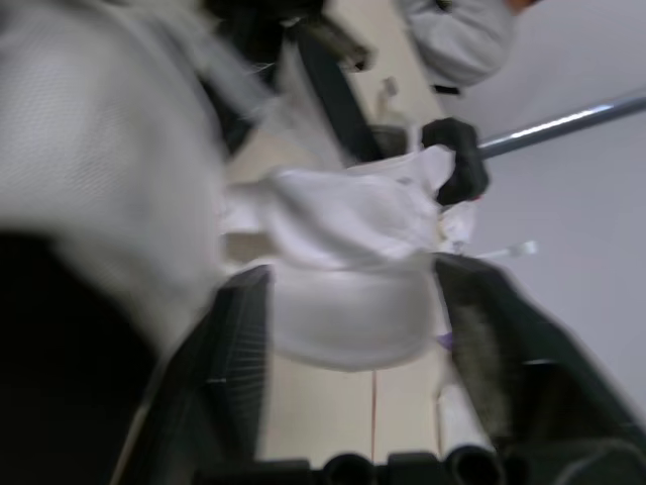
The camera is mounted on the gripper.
Input: Which has the lower depth value, the surface at x=499, y=282 or the surface at x=560, y=121? Format: JSON
Output: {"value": "surface at x=499, y=282"}
Input: Is the surface at x=433, y=267 at a shallower depth than the surface at x=485, y=322? Format: JSON
Output: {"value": false}
Input: the camera and the surface at x=542, y=319 more than 5.5 cm apart? Format: JSON
Output: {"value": true}
